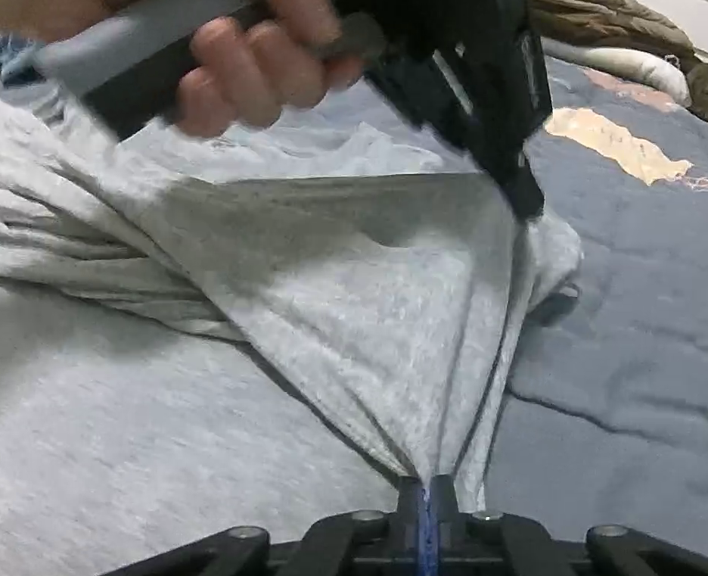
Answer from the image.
The surface at 601,36 further away than the surface at 355,382? Write 1 for yes and 0 for no.
1
camera distance: the surface at 178,371 less than the surface at 499,522? Write 1 for yes and 0 for no.
0
Can you tell how far the surface at 556,512 is from the camera?
15.7 centimetres
what's the real distance the surface at 318,371 to the surface at 556,512
8.6 centimetres
How far would I have to move to get from the surface at 601,36 to the surface at 355,382 in a straight line?
122.6 centimetres
